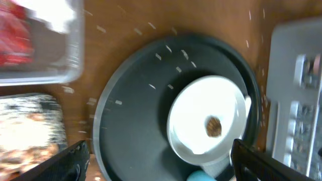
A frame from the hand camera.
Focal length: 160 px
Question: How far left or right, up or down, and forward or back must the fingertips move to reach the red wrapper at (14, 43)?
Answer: 20.6 centimetres to the left / 3.2 centimetres up / 16.3 centimetres forward.

